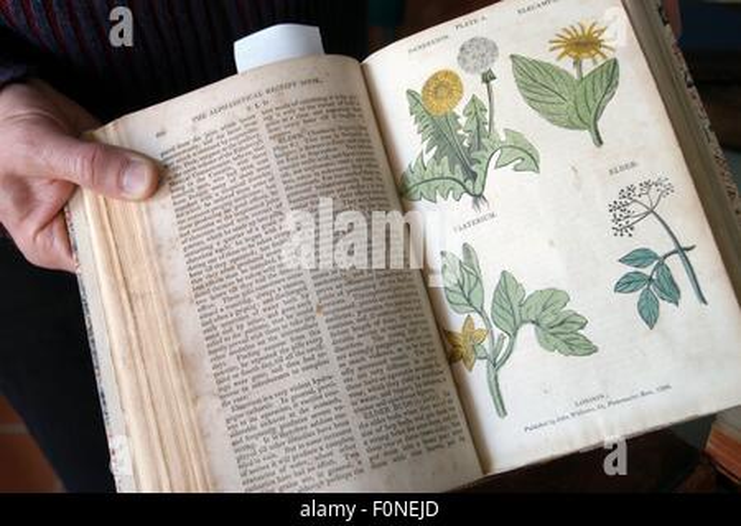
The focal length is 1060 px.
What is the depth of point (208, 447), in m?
0.497
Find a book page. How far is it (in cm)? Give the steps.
Pixel: (277, 317)
Edges: (208, 89), (346, 488)
Span in the image = √((346 - 208)² + (488 - 89)²) = 422 px
True span ≈ 20.0 cm
Distance = focal length × true span / span in the image = 1060 × 20.0 / 422 = 50.2 cm
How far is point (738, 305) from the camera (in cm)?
48.8
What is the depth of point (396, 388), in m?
0.497
